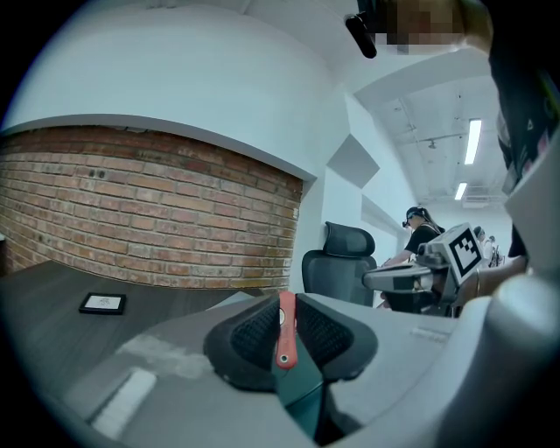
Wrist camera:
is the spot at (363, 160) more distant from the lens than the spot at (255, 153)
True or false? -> True.
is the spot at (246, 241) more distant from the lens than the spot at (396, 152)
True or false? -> False.
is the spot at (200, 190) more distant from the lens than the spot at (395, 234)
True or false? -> False.
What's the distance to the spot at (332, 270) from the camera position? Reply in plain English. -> Somewhere near 575 mm.
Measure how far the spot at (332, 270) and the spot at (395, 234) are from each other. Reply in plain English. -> They're about 2201 mm apart.
